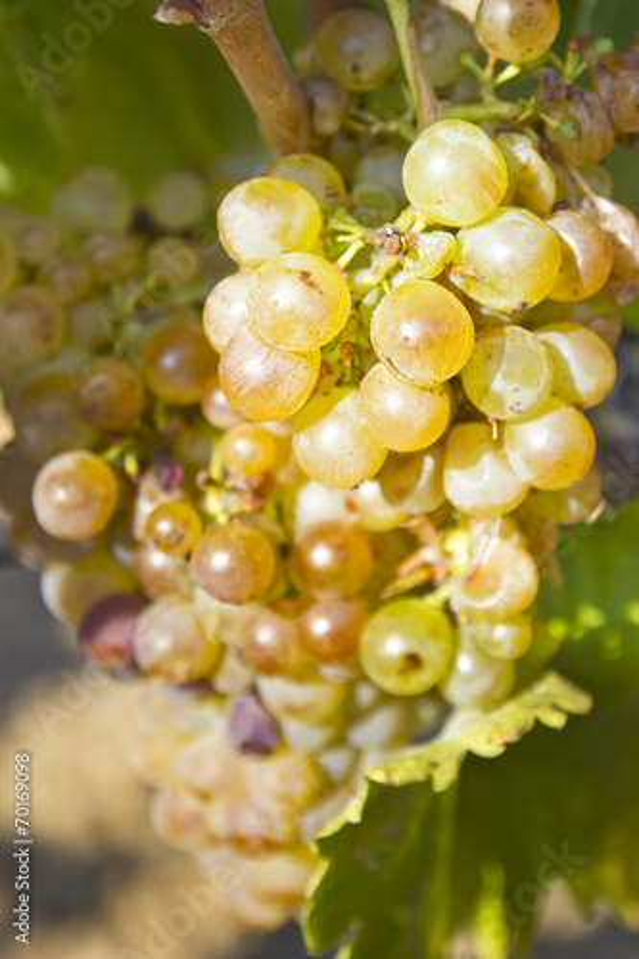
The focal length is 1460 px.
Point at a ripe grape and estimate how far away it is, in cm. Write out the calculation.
Position in the image: (423, 332)
Endpoints: (390, 292), (455, 373)
Span in pixels = √((455 - 390)² + (373 - 292)²) = 104 px
True span ≈ 1.5 cm
Distance = focal length × true span / span in pixels = 1460 × 1.5 / 104 = 21.1 cm
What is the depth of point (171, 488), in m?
0.265
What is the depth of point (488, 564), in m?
0.246
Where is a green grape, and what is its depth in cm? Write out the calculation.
Position in the image: (455, 173)
Endpoints: (432, 125), (476, 221)
Span in pixels = √((476 - 432)² + (221 - 125)²) = 106 px
True span ≈ 1.5 cm
Distance = focal length × true span / span in pixels = 1460 × 1.5 / 106 = 20.7 cm
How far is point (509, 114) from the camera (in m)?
0.231
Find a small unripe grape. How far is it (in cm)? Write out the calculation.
Position in the image: (507, 261)
Endpoints: (457, 284), (555, 238)
Span in pixels = √((555 - 457)² + (284 - 238)²) = 108 px
True span ≈ 1.6 cm
Distance = focal length × true span / span in pixels = 1460 × 1.6 / 108 = 21.6 cm
